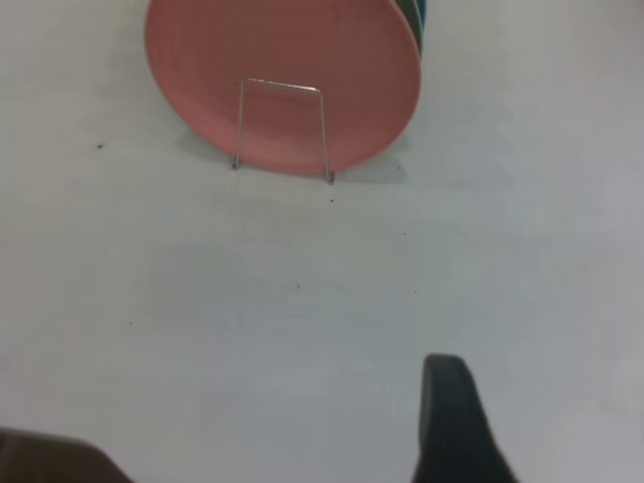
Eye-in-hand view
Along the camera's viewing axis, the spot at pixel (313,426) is 42.3 centimetres out.
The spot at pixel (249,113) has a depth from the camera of 51.6 centimetres.
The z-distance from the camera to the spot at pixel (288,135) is 52.3 centimetres.
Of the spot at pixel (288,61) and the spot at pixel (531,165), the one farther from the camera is the spot at pixel (531,165).
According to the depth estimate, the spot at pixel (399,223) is 51.3 centimetres from the camera.
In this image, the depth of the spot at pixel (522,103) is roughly 59.1 centimetres.
